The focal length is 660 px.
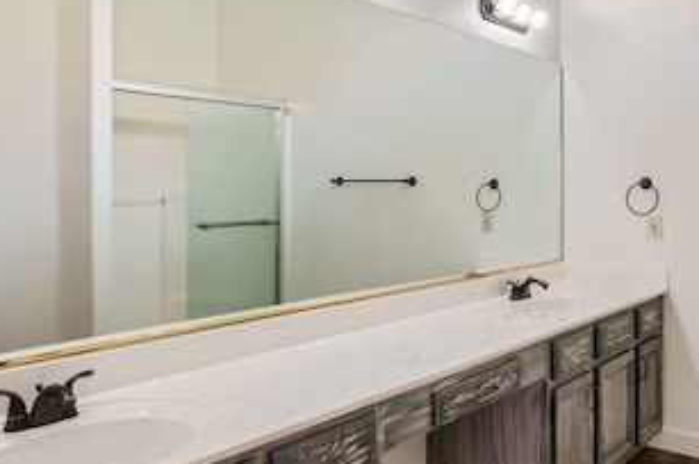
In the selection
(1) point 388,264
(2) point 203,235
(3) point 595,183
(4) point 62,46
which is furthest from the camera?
(3) point 595,183

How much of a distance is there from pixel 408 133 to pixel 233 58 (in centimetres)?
91

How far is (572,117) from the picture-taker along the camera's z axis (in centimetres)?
328

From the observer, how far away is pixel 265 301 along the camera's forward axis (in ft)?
7.30

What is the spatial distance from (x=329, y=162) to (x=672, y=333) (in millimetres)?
1820

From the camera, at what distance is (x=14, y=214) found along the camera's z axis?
1.72 metres

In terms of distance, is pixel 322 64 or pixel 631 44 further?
pixel 631 44

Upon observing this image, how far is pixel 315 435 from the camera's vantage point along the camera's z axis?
147cm

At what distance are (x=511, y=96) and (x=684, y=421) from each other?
1.73 metres

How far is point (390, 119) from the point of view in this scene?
9.15 feet

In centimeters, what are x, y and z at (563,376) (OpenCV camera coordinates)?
(76, 50, 234)

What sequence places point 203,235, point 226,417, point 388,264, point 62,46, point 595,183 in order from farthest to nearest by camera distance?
point 595,183 → point 388,264 → point 203,235 → point 62,46 → point 226,417

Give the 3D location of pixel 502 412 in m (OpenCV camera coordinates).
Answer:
(0.55, 0.63, 2.39)

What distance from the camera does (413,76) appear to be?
2.78m

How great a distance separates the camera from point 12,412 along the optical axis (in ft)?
4.66

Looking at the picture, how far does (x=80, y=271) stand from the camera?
5.93ft

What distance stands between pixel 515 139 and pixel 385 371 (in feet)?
5.86

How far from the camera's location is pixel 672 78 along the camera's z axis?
2.95 metres

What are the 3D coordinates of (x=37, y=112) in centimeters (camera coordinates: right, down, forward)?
(-80, -31, 172)

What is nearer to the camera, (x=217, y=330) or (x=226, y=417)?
(x=226, y=417)

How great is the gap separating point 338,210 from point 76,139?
107cm

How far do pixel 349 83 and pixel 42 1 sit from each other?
3.91ft
